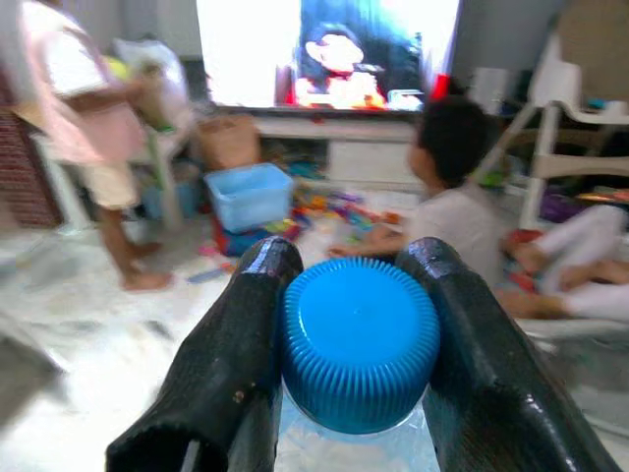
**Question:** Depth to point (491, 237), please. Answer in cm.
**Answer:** 99.8

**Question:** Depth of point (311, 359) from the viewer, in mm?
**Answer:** 63

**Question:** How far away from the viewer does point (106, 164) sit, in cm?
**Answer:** 112.8

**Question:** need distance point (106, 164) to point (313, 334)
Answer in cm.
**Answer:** 123.6

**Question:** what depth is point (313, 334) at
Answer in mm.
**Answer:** 66

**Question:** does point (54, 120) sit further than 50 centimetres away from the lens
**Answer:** Yep.

